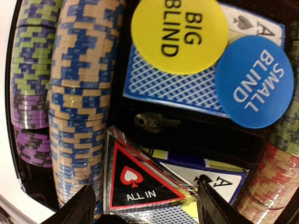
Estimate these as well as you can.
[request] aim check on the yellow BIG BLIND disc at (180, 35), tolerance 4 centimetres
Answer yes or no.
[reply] no
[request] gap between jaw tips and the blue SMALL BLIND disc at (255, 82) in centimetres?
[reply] about 9.1 centimetres
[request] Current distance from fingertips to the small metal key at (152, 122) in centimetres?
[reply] about 4.8 centimetres
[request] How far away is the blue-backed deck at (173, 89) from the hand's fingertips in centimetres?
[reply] about 6.7 centimetres
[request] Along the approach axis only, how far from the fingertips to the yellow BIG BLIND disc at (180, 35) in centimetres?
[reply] about 2.0 centimetres
